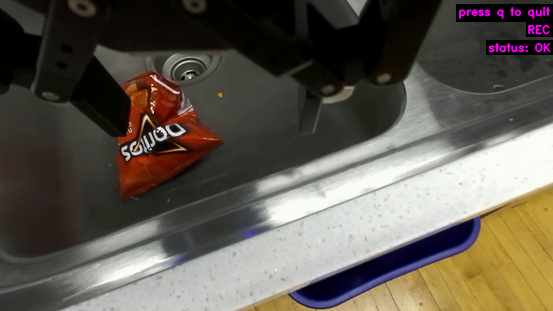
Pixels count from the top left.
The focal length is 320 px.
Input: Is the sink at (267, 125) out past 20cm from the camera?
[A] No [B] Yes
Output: B
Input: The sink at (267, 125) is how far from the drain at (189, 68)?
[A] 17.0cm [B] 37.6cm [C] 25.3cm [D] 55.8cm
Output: A
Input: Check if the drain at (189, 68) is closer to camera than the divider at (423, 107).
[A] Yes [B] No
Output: B
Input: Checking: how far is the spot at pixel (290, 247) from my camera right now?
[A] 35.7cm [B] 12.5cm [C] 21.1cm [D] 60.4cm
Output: C
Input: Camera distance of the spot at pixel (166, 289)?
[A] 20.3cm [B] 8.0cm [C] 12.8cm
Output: A
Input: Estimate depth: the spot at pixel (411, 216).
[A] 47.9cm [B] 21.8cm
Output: B
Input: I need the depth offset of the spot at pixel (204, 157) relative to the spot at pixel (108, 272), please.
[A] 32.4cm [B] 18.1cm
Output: B
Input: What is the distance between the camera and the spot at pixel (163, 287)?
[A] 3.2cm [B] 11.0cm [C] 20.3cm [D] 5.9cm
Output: C
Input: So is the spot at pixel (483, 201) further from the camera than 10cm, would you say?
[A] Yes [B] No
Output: A
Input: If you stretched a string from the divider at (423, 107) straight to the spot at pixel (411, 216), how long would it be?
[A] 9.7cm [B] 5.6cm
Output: A
